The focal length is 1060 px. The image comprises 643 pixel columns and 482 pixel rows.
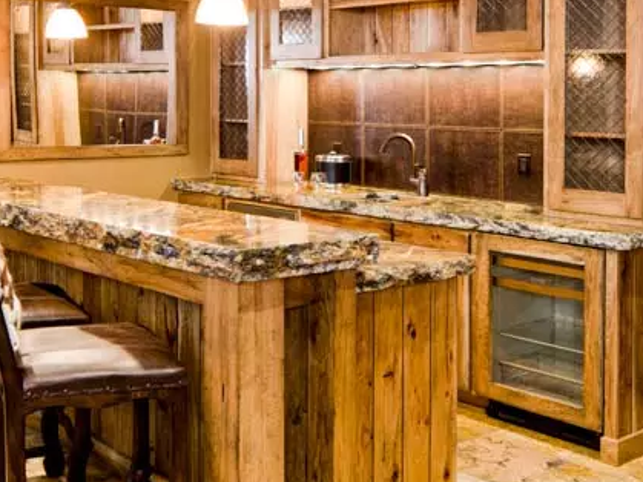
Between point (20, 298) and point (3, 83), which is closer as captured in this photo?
point (20, 298)

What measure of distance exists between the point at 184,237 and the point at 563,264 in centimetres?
220

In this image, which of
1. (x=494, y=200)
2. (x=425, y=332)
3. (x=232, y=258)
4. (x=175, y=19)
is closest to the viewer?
(x=232, y=258)

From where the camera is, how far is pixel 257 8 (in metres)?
6.15

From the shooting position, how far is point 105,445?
406 centimetres

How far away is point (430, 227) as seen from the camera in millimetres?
4940

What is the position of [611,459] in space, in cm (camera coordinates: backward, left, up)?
(-432, -116, -87)

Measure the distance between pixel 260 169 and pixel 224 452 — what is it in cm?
364

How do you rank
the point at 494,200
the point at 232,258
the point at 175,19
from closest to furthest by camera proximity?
the point at 232,258, the point at 494,200, the point at 175,19

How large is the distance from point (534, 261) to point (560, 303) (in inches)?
8.1

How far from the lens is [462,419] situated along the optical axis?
4888mm

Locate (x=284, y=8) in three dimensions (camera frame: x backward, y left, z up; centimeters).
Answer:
(-606, 21, 132)

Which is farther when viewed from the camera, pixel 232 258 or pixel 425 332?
pixel 425 332

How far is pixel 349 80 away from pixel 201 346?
3.34 metres

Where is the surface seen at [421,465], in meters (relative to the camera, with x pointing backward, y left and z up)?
(-3.36, -0.31, -0.71)

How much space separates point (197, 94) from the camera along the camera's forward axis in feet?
21.9

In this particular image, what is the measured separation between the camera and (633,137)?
4.43 meters

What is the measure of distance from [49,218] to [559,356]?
2.37m

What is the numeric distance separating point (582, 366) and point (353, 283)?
192 centimetres

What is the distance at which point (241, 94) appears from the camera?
6407mm

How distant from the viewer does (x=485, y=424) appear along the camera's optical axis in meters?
4.83

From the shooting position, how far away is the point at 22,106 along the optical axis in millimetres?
7469

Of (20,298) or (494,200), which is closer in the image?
(20,298)
